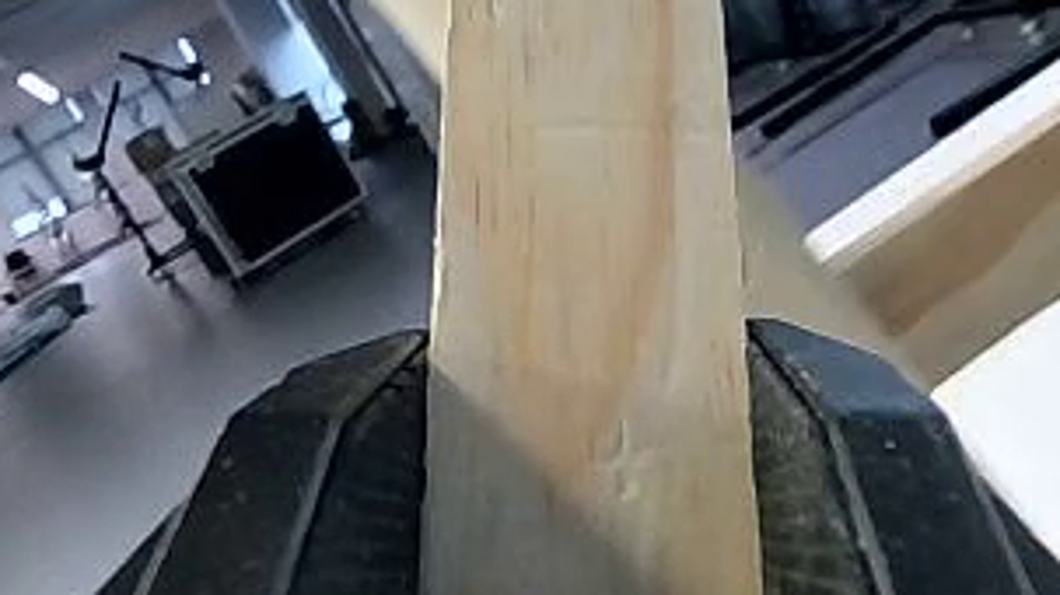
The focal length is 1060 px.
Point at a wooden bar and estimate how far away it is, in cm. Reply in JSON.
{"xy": [585, 526], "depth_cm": 8.4}
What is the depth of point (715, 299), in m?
0.094
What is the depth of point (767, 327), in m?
0.096
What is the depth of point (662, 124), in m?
0.102
